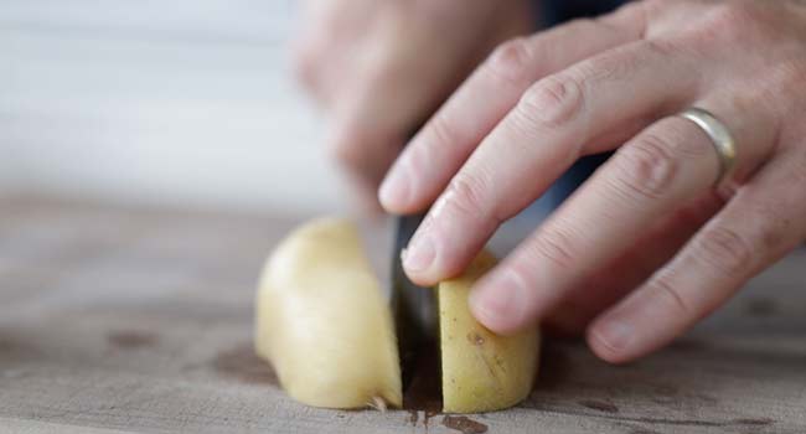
Q: What is the longest dimension of the silver ring at x=716, y=138? Round it.
A: ~0.02 m
Q: how far away is the knife blade at x=411, y=304 from the camera in this shot
Round it.
A: ~0.43 m
